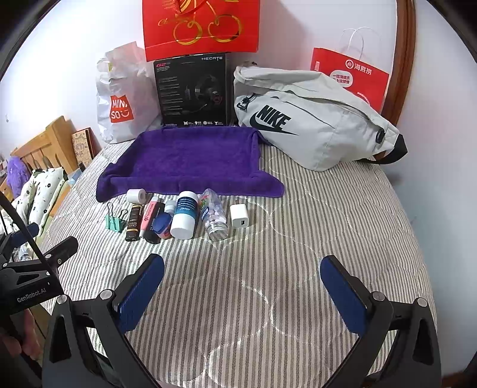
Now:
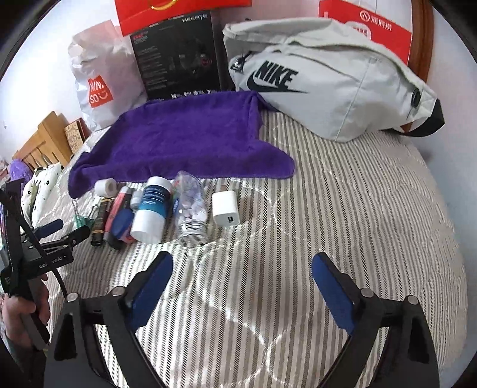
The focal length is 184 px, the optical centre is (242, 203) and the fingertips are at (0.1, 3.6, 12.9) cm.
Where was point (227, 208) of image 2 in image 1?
[241, 215]
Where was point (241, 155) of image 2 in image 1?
[248, 180]
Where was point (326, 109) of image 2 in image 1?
[309, 148]
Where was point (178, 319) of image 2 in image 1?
[207, 289]
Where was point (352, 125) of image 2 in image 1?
[328, 159]
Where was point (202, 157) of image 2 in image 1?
[219, 180]
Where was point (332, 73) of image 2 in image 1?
[315, 121]
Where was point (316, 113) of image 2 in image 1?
[301, 150]
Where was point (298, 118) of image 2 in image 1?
[288, 153]
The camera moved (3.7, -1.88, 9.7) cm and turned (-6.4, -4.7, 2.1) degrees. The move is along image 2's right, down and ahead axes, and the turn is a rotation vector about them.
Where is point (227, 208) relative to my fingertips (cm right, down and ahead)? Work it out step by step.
Same point in image 1: (241, 215)
Lens distortion: small
Corrected for the turn = (241, 215) rotated by (6.4, 4.7, -2.1) degrees = (256, 194)
Shift in x = 256 - 227 = 29 px
Pixels from centre = 256 - 242 = 14 px
Depth = (focal length * move right - pixels from centre * move ahead) / shift = (184 * 3.7 - 14 * 9.7) / 29 = (680.8 - 135.8) / 29 = 545 / 29 = 18.8 cm
Right of the camera = (x - centre x) * depth / focal length = (227 - 242) * 18.8 / 184 = -1.5 cm
Down from the camera = (y - centre y) * depth / focal length = (208 - 203) * 18.8 / 184 = 0.5 cm
Offset = (right, down, depth) - fingertips = (-1.5, 0.5, 18.8) - (0.1, 3.6, 12.9) = (-1.6, -3.1, 5.9) cm
Would the fingertips close on that exact spot? no
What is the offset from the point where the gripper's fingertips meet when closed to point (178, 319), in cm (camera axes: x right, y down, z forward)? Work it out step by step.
Same point in image 1: (207, 289)
Lens distortion: too large to triangulate
Depth ~ 14.2 cm
Right of the camera ~ -6.1 cm
Down from the camera ~ 11.0 cm
Offset = (right, down, depth) - fingertips = (-6.1, 11.0, 14.2) - (0.1, 3.6, 12.9) = (-6.2, 7.4, 1.3) cm
Would the fingertips close on that exact spot? no
